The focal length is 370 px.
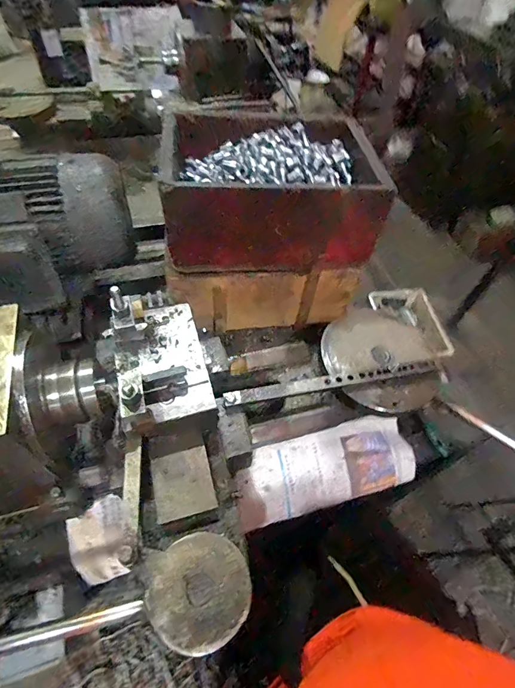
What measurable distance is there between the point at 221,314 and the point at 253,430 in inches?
11.01

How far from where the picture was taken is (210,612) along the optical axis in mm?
356

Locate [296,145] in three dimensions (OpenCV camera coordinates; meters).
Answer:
(0.070, -0.354, 0.662)

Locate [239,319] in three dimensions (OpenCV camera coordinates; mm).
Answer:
(-37, -49, 743)

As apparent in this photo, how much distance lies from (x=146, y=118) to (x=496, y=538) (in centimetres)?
125.2

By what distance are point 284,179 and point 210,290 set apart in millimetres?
228

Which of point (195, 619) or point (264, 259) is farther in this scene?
point (264, 259)

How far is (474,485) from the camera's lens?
692mm

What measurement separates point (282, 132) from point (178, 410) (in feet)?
1.75

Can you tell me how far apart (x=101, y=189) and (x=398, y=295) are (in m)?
0.62

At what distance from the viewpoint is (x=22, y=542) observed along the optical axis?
21.61 inches

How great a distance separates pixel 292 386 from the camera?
0.52 meters

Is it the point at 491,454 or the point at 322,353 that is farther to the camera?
the point at 491,454

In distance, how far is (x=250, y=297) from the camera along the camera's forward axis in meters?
0.70

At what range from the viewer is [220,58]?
3.550ft

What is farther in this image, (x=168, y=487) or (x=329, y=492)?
(x=329, y=492)

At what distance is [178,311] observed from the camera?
21.21 inches

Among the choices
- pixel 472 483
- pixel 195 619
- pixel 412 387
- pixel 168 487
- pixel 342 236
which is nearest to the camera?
pixel 195 619

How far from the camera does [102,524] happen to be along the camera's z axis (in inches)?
20.98

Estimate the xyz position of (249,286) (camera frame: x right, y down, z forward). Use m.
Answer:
(-0.015, -0.105, 0.681)

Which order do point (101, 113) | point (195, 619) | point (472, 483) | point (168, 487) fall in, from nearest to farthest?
point (195, 619) < point (168, 487) < point (472, 483) < point (101, 113)

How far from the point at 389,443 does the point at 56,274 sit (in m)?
0.61

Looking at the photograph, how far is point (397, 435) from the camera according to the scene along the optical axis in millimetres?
641
